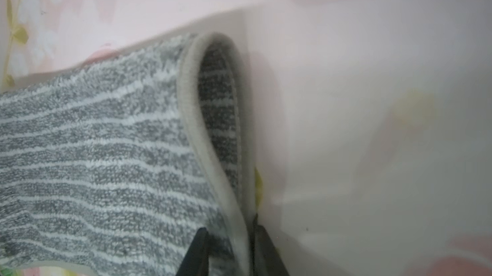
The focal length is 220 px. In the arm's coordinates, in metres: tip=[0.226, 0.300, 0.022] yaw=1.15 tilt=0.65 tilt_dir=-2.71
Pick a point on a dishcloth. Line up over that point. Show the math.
Dishcloth: pixel (106, 161)
Spot straight below the gripper: (229, 240)
Offset right in the image ≈ -0.075 m
Offset up in the image ≈ 0.023 m
Image right, in the arm's axes = (cos(yaw), sin(yaw)) = (cos(1.15), sin(1.15)) = (0.408, 0.913)
Image up, in the arm's axes = (-sin(yaw), cos(yaw)) = (-0.913, 0.408)
Move = offset right × image right + offset up × image up = -0.075 × (0.408, 0.913) + 0.023 × (-0.913, 0.408) = (-0.052, -0.059) m
Goal = tip + move = (0.226, 0.300) + (-0.052, -0.059) = (0.174, 0.241) m
Length of the move = √((-0.052)² + (-0.059)²) = 0.079 m
Lined up to begin with (within 0.02 m)? 0.079 ≥ 0.02, so no
